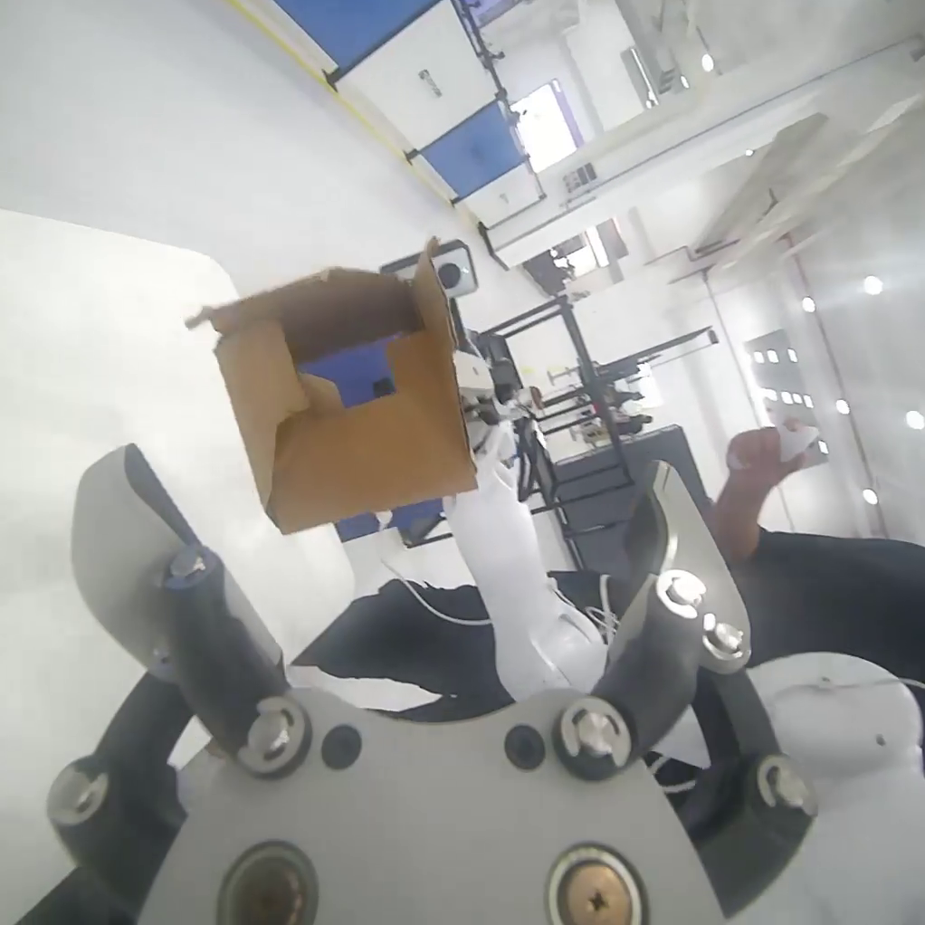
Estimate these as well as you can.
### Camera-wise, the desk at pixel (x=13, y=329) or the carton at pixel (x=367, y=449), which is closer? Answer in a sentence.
That's the carton.

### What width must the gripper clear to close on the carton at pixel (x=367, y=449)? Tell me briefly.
Around 3.4 in across.

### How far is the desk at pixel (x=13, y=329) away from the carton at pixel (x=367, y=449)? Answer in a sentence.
My estimate is 18.4 in.

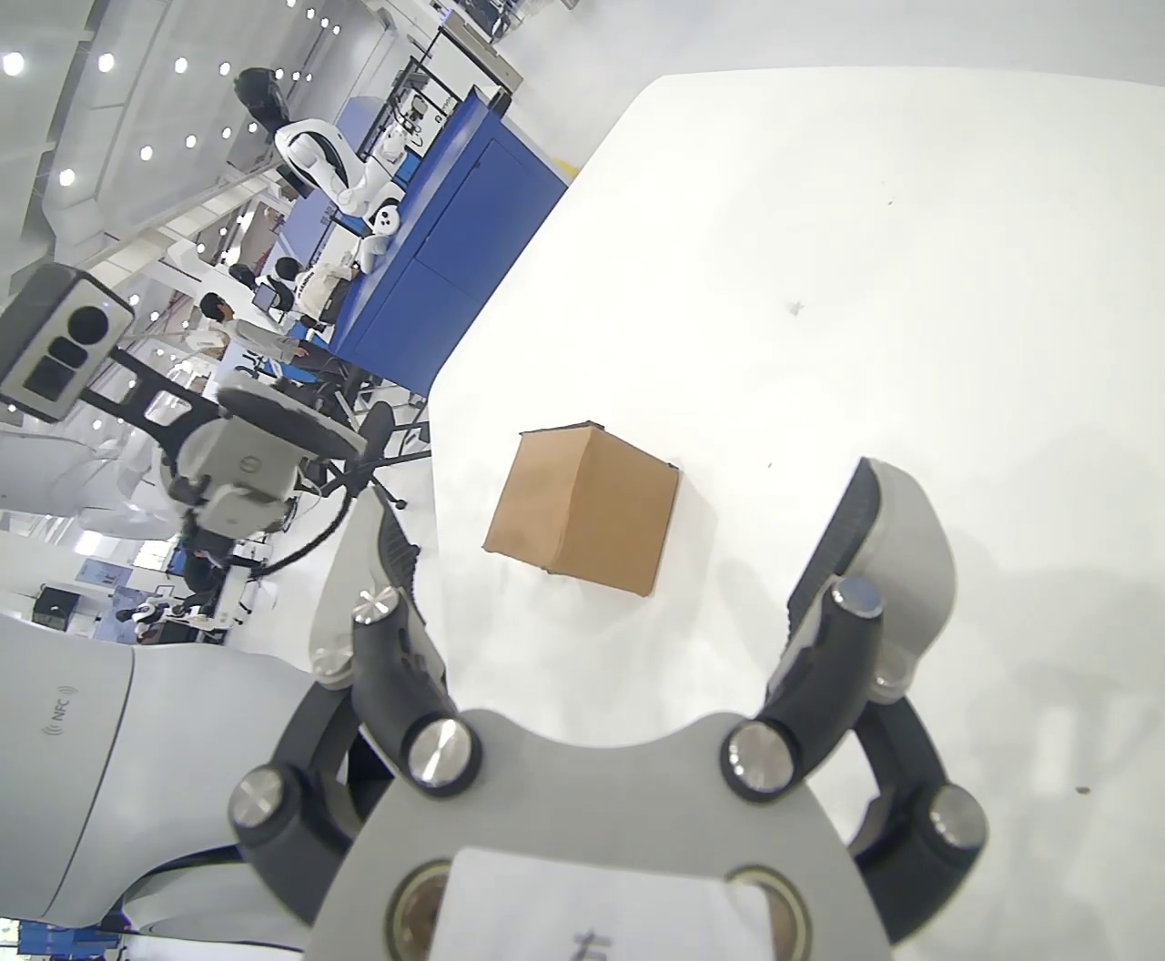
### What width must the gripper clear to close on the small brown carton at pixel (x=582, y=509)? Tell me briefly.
Around 4.1 in across.

